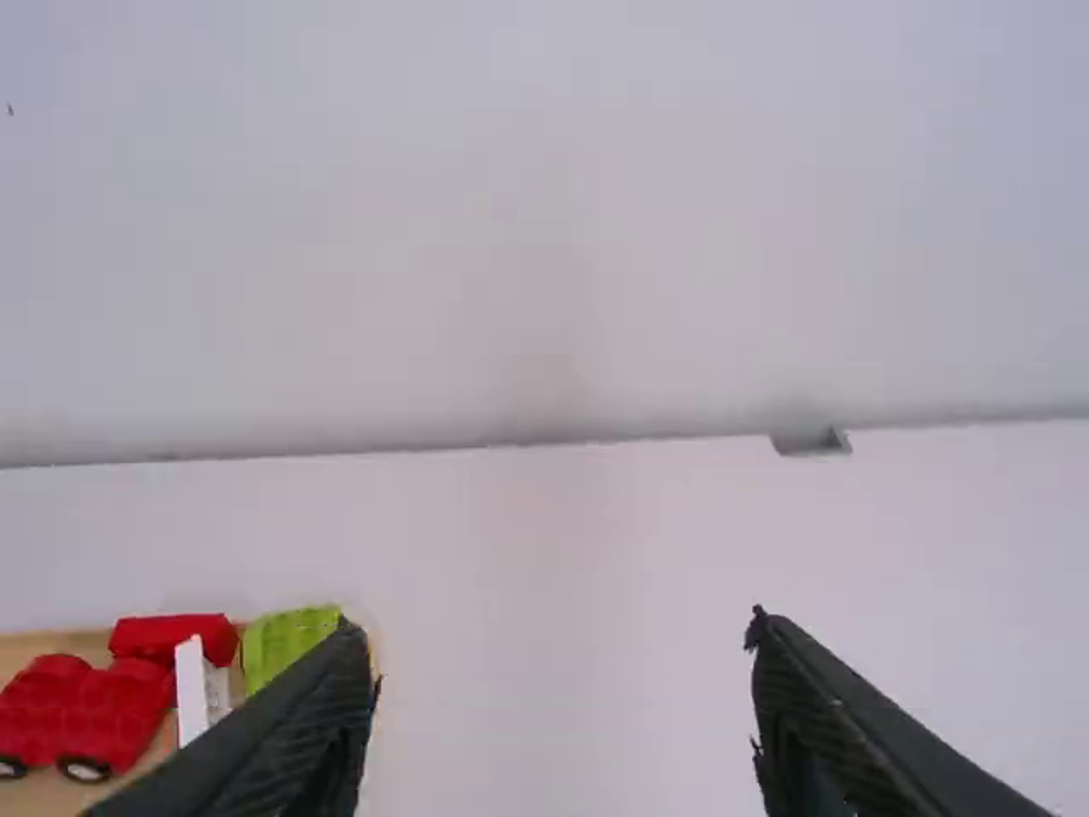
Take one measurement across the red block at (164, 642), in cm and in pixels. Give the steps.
Physical size ≈ 7.5 cm
Opposite edges: (108, 646), (238, 639)
Size in pixels = √((238 - 108)² + (646 - 639)²) = 130 px
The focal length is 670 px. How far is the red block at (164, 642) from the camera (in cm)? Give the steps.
Distance = focal length · physical size / size in pixels = 670 · 7.5 / 130 = 38.7 cm
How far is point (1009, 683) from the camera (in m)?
0.41
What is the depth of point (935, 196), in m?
0.49
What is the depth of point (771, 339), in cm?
56.2
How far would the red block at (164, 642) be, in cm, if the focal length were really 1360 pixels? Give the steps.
Distance = focal length · physical size / size in pixels = 1360 · 7.5 / 130 = 78.5 cm
